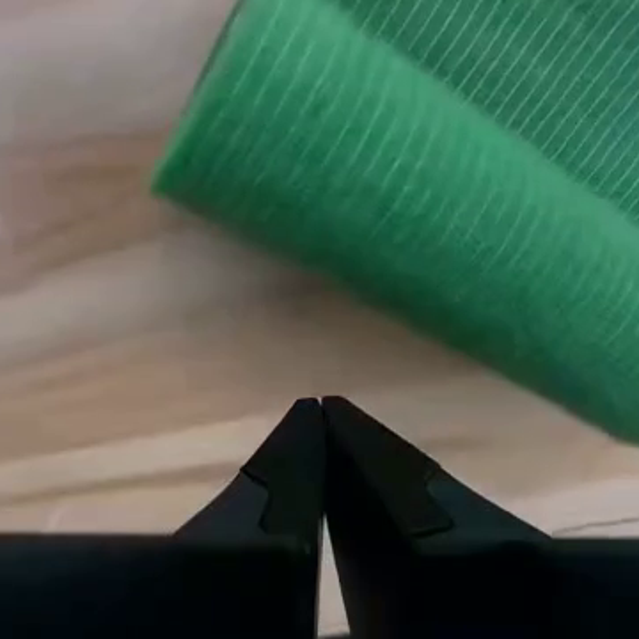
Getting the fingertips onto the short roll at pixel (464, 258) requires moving 17 mm right, 36 mm up and 16 mm back.
